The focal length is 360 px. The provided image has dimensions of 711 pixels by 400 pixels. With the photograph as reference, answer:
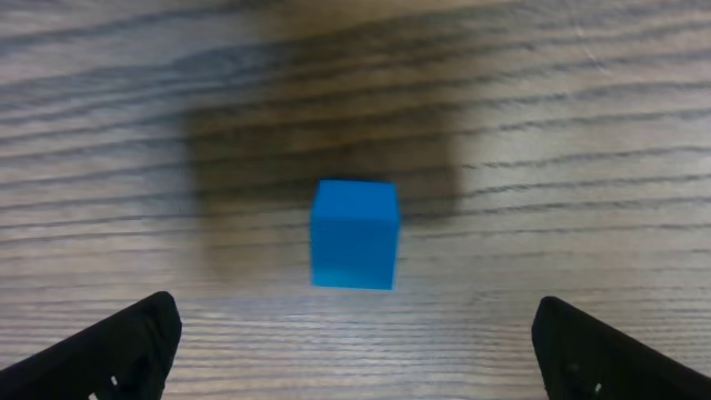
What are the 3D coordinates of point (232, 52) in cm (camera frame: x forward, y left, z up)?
(11.5, 3.9, 4.8)

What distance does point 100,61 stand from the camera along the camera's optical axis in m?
0.12

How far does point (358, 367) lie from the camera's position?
0.567 feet

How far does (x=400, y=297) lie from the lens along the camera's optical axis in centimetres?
15.4

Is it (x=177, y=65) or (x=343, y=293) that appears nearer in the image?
(x=177, y=65)

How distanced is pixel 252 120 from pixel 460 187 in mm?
77

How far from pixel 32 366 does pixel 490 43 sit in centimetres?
13.4

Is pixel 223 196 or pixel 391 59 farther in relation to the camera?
pixel 223 196

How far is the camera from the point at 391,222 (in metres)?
0.10

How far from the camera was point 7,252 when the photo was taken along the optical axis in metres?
0.15

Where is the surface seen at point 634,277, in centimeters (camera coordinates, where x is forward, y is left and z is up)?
(14.6, -11.3, -3.0)

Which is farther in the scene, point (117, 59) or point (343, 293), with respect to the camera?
point (343, 293)

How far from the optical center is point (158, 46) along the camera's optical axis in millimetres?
114

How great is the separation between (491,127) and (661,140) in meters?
0.06

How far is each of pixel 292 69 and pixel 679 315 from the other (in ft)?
0.61

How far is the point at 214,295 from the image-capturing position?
0.16m

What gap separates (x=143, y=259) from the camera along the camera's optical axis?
150mm

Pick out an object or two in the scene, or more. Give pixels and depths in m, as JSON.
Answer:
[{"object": "blue cube", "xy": [354, 236], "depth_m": 0.106}]
